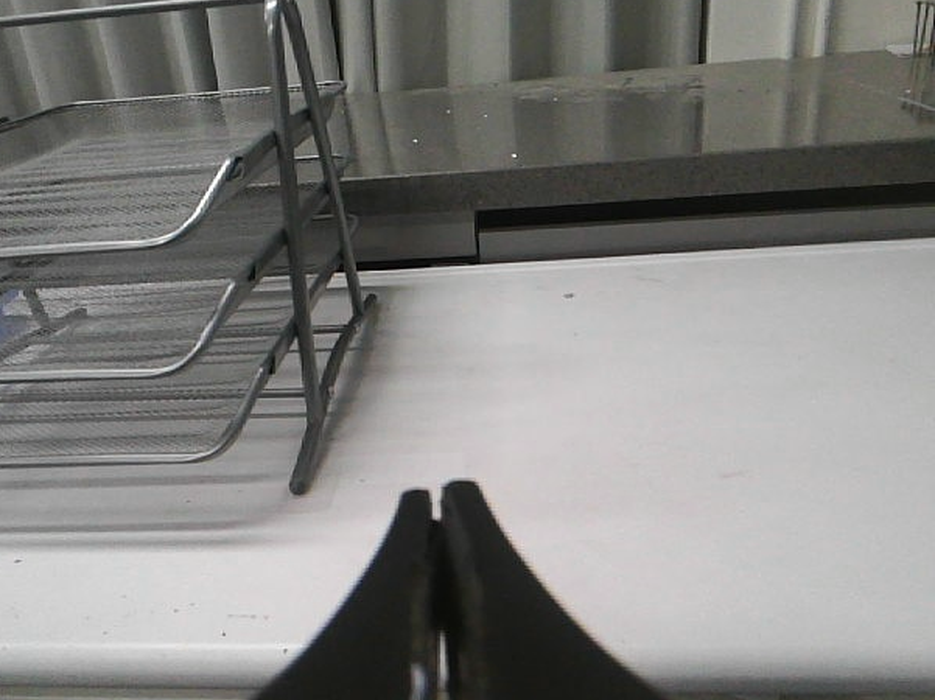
Tell me whether the rack at (75,204) is left or right of the end effector.
To reach the rack at (75,204), the hand has to go left.
Along the gripper's pointing direction, how far is the fingertip plane from the rack at (75,204), in cm?
Counting only the direction the gripper points, the rack at (75,204) is ahead of the jaw tips by 37.7 cm.
